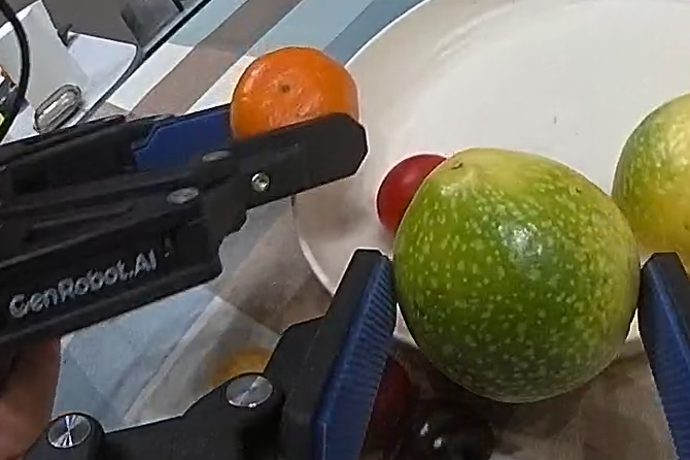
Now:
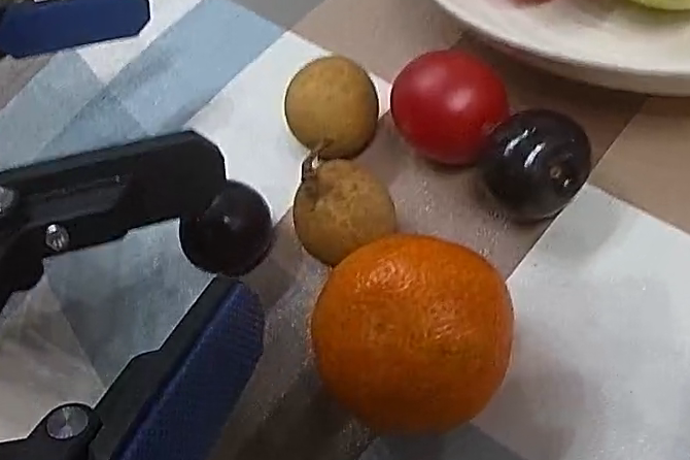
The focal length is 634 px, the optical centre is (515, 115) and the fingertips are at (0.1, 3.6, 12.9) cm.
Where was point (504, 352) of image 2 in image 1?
out of view
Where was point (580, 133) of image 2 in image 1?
[478, 419]
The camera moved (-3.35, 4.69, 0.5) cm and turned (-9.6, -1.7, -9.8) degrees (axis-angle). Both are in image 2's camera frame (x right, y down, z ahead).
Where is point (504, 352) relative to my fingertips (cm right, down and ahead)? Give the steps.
Match in image 1: out of view, so can't triangulate
Depth by eye: about 12.7 cm
Right of the camera: about -0.2 cm
Down from the camera: about 5.0 cm
From the fingertips = (right, down, depth) - fingertips = (-0.2, 5.0, 12.7) - (0.1, 3.6, 12.9) = (-0.3, 1.4, -0.2) cm
Would the fingertips close on that exact spot? maybe
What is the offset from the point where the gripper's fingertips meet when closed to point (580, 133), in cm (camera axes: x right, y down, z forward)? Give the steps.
Match in image 1: (478, 419)
Lens distortion: too large to triangulate
Depth by eye: about 16.5 cm
Right of the camera = (x - centre x) * depth / focal length = (580 - 515) * 16.5 / 634 = 1.7 cm
Down from the camera = (y - centre y) * depth / focal length = (133 - 115) * 16.5 / 634 = 0.5 cm
From the fingertips = (right, down, depth) - fingertips = (1.7, 0.5, 16.5) - (0.1, 3.6, 12.9) = (1.6, -3.1, 3.6) cm
Would the fingertips close on that exact spot? no
